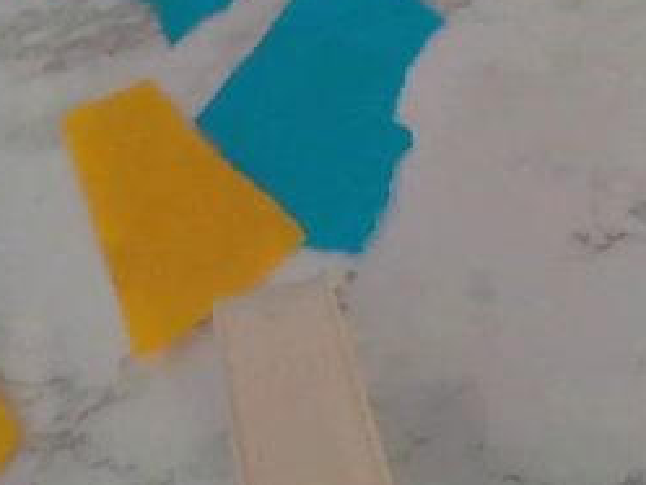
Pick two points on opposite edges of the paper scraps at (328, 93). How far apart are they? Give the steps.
True size ~ 5.5 cm
Edges: (261, 41), (404, 152)
Apparent size = sqrt((404 - 261)**2 + (152 - 41)**2) = 181 px
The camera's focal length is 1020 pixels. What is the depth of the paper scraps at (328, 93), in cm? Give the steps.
Distance = focal length * true size / apparent size = 1020 * 5.5 / 181 = 31.0 cm
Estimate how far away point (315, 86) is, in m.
0.30
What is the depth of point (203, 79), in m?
0.30
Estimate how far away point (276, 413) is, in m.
0.16
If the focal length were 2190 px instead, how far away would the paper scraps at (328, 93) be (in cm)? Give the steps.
Distance = focal length * true size / apparent size = 2190 * 5.5 / 181 = 66.5 cm
